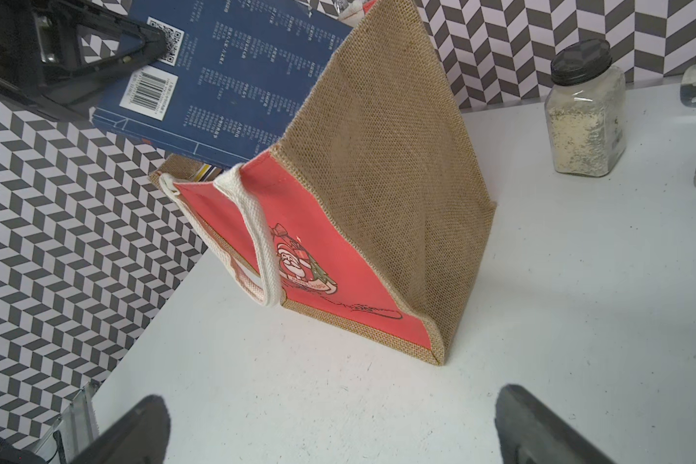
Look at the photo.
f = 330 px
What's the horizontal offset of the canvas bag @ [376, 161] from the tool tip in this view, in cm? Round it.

5cm to the right.

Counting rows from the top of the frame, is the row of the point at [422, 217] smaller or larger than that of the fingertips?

Smaller.

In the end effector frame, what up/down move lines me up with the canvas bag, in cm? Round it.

2cm up.

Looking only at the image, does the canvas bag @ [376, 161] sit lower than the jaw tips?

No.

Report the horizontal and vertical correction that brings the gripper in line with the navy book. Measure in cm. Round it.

6cm to the left, then 7cm up.

